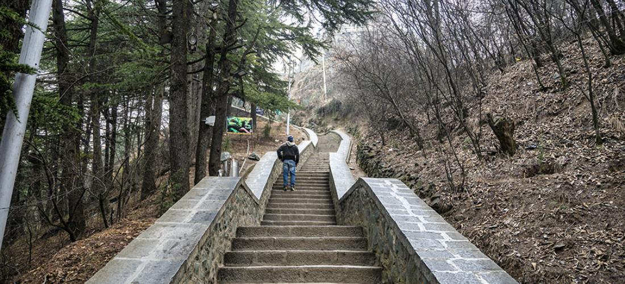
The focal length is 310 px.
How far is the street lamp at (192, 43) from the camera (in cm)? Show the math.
Opposite edges: (192, 32), (192, 51)
True span ≈ 36.0 cm
Span in pixels = 51 - 32 = 19 px
Distance from the camera = focal length · true span / span in pixels = 310 · 36.0 / 19 = 587.4 cm
